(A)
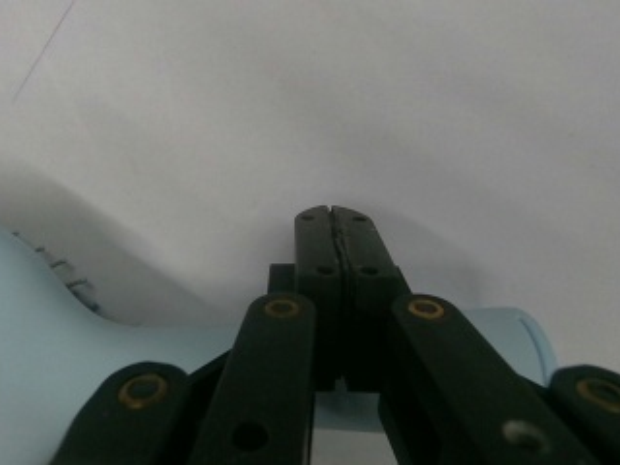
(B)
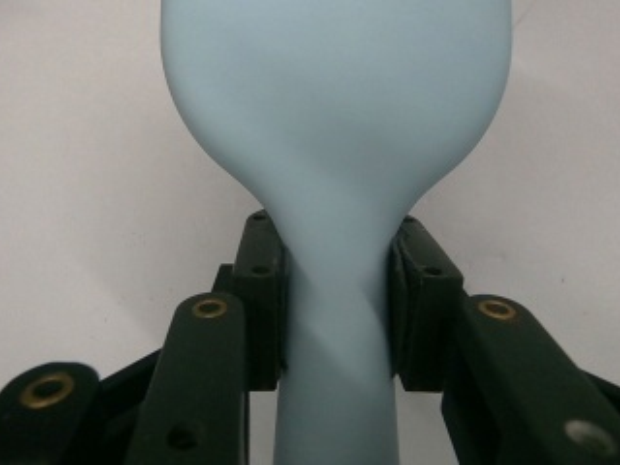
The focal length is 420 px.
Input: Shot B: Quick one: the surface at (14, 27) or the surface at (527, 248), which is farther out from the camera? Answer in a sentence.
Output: I'd go with the surface at (14, 27).
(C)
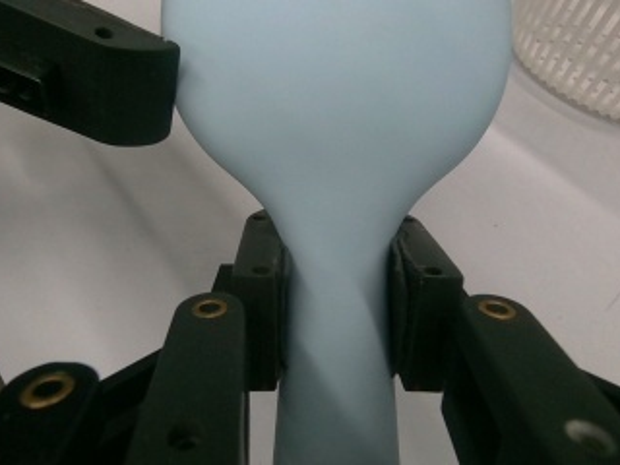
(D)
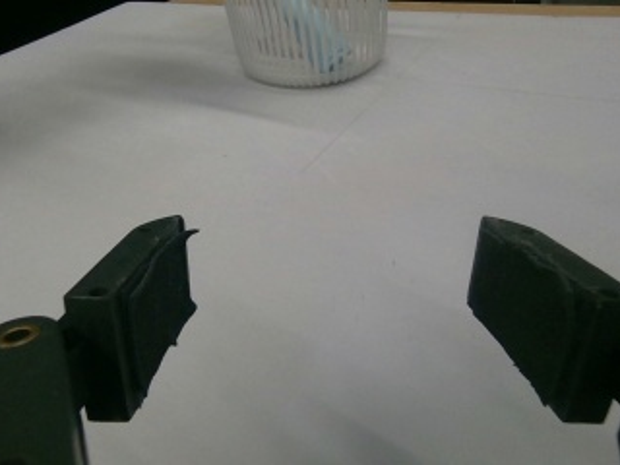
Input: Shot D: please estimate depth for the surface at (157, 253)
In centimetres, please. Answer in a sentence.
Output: It's roughly 8.0 cm from the lens.
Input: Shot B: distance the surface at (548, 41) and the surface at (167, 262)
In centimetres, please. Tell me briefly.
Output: approx 20.3 cm
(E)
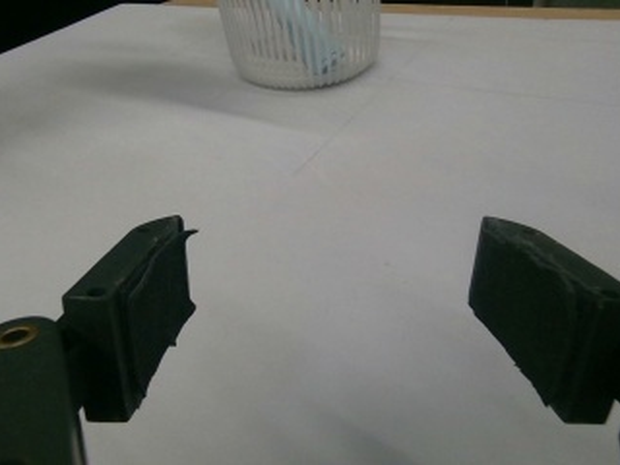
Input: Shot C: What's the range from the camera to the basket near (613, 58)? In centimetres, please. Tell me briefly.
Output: About 20.8 cm.
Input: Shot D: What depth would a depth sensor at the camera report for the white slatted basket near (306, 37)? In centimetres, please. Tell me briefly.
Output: 29.3 cm from the camera.
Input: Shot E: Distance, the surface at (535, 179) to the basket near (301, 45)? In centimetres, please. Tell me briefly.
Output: Roughly 18.0 cm in a straight line.
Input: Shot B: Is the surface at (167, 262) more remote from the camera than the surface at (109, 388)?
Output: yes
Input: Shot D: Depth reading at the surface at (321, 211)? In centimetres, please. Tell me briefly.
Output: About 21.4 cm from the camera.
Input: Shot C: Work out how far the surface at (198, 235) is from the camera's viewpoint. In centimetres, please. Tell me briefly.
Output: Roughly 20.0 cm from the viewpoint.
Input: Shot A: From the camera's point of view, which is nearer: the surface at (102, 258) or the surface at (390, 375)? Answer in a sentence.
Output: It looks like the surface at (390, 375) is nearer.
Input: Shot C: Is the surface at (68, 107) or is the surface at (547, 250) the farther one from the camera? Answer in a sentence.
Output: My answer is the surface at (547, 250).
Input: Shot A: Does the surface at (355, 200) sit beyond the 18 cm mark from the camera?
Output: no
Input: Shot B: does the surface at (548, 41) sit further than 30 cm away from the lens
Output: no
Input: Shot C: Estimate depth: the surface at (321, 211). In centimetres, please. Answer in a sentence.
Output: I'd say 9.0 cm.
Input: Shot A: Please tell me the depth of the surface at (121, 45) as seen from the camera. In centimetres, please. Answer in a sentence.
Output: The camera is 11.9 cm from the surface at (121, 45).
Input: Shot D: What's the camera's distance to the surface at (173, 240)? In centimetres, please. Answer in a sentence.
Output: It's 8.6 cm away.
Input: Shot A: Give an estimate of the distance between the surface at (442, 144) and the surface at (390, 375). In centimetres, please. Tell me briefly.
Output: Straight line: 7.1 cm.
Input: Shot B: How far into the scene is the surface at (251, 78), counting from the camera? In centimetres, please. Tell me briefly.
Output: Estimated at 7.1 cm.
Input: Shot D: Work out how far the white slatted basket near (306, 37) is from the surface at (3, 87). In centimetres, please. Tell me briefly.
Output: Roughly 33.7 cm in a straight line.
